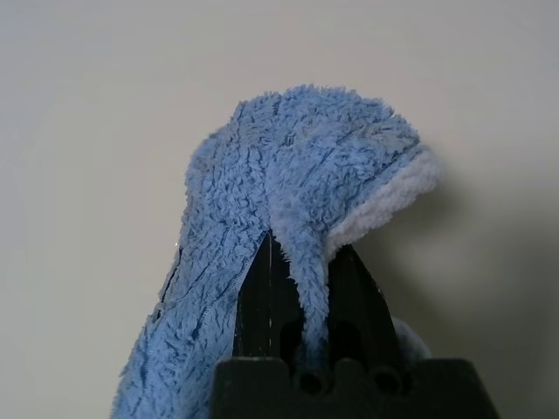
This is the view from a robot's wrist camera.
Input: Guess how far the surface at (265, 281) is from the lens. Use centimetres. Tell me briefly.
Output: The depth at the surface at (265, 281) is 9.0cm.
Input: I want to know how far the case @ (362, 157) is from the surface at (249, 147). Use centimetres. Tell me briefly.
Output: I can't tell, because I don't see any case.
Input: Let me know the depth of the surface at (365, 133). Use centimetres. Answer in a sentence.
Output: In this image, the depth of the surface at (365, 133) is roughly 10.2cm.
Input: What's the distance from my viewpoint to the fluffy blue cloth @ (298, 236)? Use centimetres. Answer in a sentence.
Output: The distance from the camera to the fluffy blue cloth @ (298, 236) is 9.2cm.
